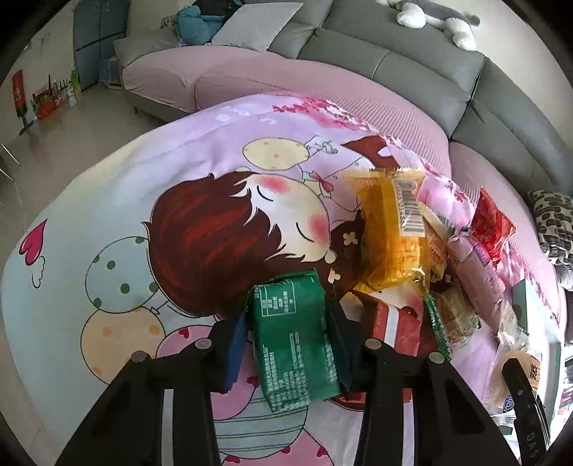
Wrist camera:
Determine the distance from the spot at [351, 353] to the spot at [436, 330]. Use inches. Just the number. 4.9
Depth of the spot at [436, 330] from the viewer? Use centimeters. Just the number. 14.2
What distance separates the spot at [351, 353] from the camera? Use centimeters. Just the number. 7.5
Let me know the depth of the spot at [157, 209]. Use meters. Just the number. 0.149
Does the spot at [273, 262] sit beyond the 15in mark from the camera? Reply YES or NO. NO
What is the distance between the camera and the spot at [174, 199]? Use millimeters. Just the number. 158
